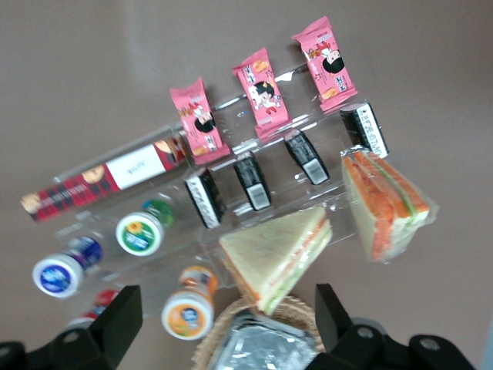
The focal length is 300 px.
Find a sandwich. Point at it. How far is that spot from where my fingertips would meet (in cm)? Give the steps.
Where the fingertips would meet: at (231, 287), depth ~ 15.5 cm
Sandwich: at (388, 203), depth ~ 29.5 cm
Forward = object depth - fingertip depth = 29.5 - 15.5 = 14.0 cm
Right of the fingertips ~ 14.8 cm
Down from the fingertips ~ -3.6 cm
Straight-line distance = sqrt(forward**2 + right**2 + down**2) = sqrt(14.0**2 + 14.8**2 + (-3.6)**2) = 20.7 cm
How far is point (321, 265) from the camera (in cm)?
57.1
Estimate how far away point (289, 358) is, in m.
0.53
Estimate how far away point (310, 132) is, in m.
0.51
